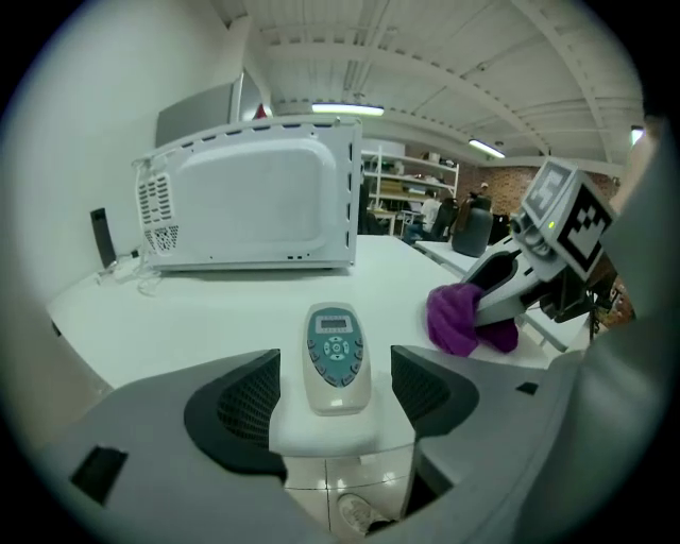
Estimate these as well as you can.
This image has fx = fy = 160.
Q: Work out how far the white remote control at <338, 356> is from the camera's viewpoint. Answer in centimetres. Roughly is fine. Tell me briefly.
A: The white remote control at <338, 356> has a depth from the camera of 12 centimetres.
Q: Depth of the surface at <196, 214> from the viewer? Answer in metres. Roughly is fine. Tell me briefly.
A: The depth of the surface at <196, 214> is 0.21 metres.
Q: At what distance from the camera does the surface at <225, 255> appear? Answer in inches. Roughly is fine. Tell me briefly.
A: The surface at <225, 255> is at a depth of 10 inches.
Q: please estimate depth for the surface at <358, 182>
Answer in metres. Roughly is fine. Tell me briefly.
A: Along the camera's viewing axis, the surface at <358, 182> is 0.23 metres out.
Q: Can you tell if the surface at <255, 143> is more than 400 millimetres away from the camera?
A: No
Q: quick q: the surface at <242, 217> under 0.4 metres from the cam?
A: Yes
